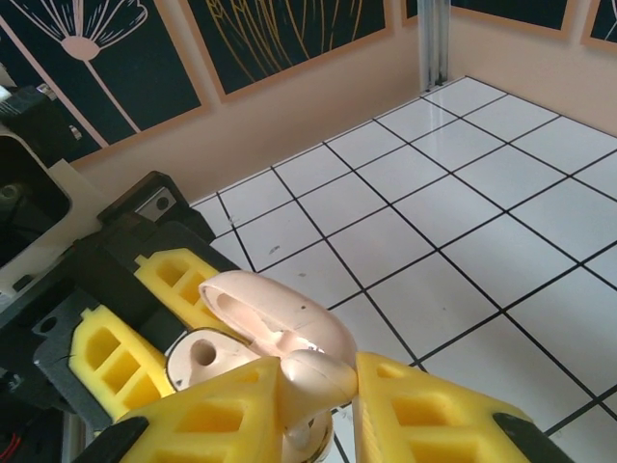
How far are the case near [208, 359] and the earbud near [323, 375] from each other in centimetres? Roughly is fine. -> 5 cm.
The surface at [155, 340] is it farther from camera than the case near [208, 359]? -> Yes.
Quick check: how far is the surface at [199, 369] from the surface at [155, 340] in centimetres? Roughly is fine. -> 5 cm.
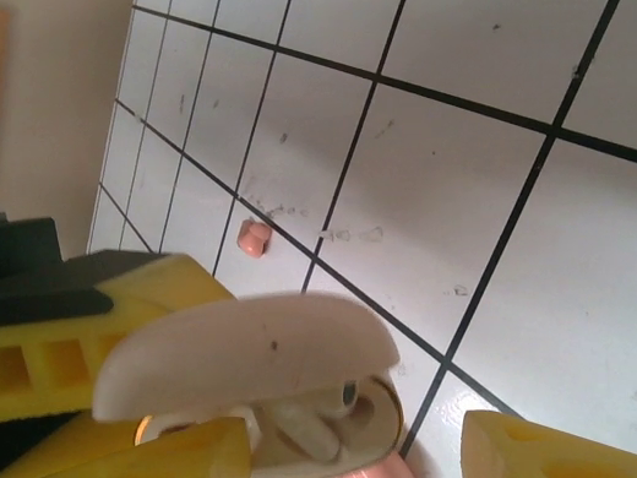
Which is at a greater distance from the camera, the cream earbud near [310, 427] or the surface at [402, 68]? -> The surface at [402, 68].
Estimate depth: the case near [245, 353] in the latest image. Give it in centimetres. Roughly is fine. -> 8 cm.
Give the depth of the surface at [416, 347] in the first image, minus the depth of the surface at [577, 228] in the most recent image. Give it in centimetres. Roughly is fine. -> 21 cm.
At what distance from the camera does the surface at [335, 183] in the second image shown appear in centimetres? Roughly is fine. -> 26 cm.
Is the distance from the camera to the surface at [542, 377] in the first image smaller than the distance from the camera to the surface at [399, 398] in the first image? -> No.
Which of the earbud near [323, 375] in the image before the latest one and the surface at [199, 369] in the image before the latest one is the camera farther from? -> The surface at [199, 369] in the image before the latest one.
